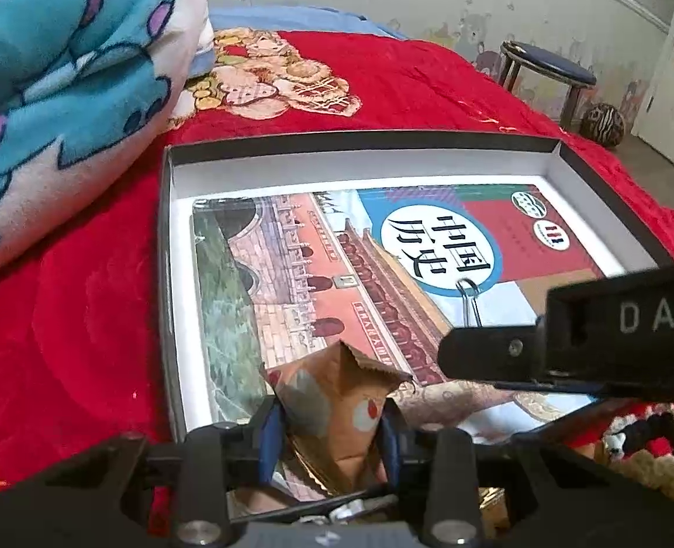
Operator: If I'm looking through this camera, how far away is the point at (397, 282) (centimeters)?
Robot: 23.7
Operator: Given 300 centimeters, is the point at (511, 8) nearer the camera than that? Reply YES or NO.
Robot: YES.
Operator: Please report the distance between the lens and the point at (345, 210). Answer in centimeters.
Robot: 27.2
Operator: Guess how far the point at (11, 293) is from the lens. Answer in centimeters.
Robot: 19.7
Operator: Relative to the camera, is the point at (500, 334) nearer than the point at (244, 134)? Reply YES or NO.
Robot: YES.
Operator: How far is it from the point at (398, 293) over to the point at (511, 8) (centimeters)?
Robot: 152.7
Operator: Between the point at (397, 282) and the point at (244, 134), how far is it (centimeters)?
Robot: 19.2
Operator: At what distance from the camera does the point at (398, 293) appear (centimeters)?
Robot: 23.2
